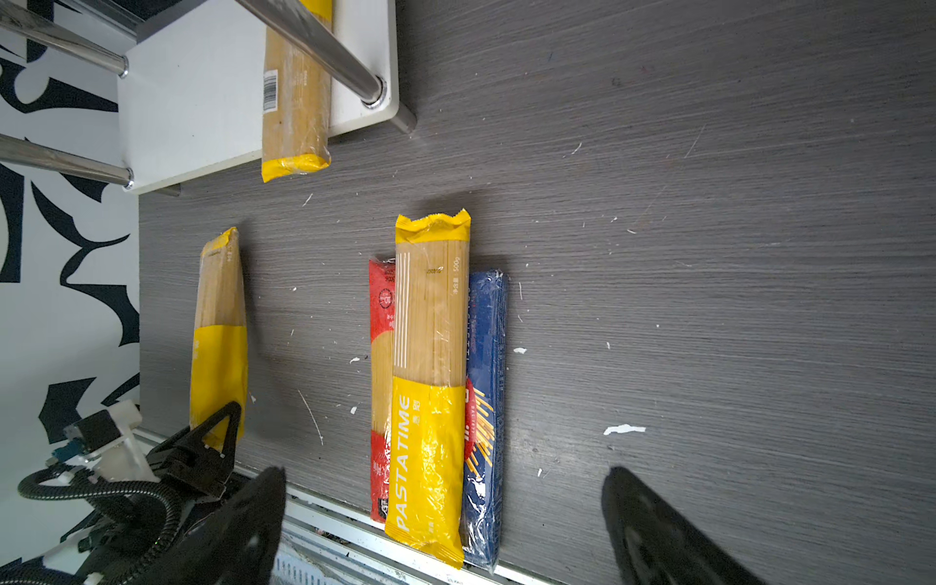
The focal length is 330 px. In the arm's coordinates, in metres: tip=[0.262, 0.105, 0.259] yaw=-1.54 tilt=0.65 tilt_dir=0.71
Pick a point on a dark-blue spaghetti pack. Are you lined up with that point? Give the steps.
Dark-blue spaghetti pack: at (482, 496)
Where the gripper would land if lowered straight down: (566, 355)
Error right in the image ≈ -0.075 m
Error up in the image ≈ -0.129 m
Image right, in the arm's axes = (cos(yaw), sin(yaw)) = (cos(-1.54), sin(-1.54)) = (0.031, -1.000)
Image up, in the arm's axes = (-sin(yaw), cos(yaw)) = (1.000, 0.031)
Move = error right · image right + error up · image up = -0.075 · (0.031, -1.000) + (-0.129) · (1.000, 0.031) = (-0.131, 0.071) m
Goal = tip + move = (0.262, 0.105) + (-0.131, 0.071) = (0.131, 0.176) m
Distance to move = √((-0.131)² + 0.071²) = 0.149 m
Lined up (within 0.02 m)? 0.149 ≥ 0.02, so no
